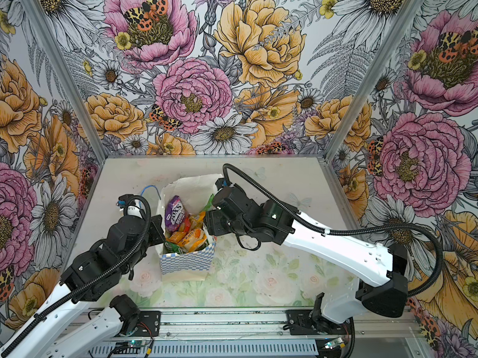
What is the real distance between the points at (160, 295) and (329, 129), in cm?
105.5
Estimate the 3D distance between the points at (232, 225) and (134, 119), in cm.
76.2
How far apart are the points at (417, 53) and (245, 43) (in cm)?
55.1
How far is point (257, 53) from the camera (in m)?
0.888
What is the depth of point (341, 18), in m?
0.802
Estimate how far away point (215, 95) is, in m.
1.010
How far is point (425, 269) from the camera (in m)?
0.738
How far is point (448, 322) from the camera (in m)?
0.669
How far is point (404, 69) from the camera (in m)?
0.806
